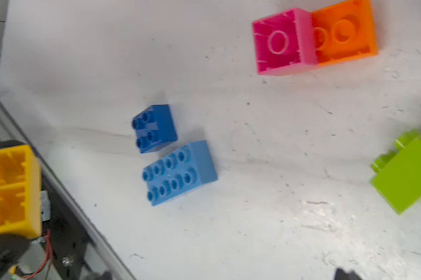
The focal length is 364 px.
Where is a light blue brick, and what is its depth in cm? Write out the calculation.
Position in the image: (179, 180)
Opposite edges: (170, 153), (186, 192)
Span in pixels = sqrt((186 - 170)^2 + (192 - 153)^2) = 42 px
Real span: about 3.1 cm
Distance = focal length * real span / span in pixels = 364 * 3.1 / 42 = 26.9 cm
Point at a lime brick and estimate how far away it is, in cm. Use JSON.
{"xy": [414, 169], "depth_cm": 16.6}
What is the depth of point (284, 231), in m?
0.245
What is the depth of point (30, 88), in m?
0.509
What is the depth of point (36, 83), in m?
0.499
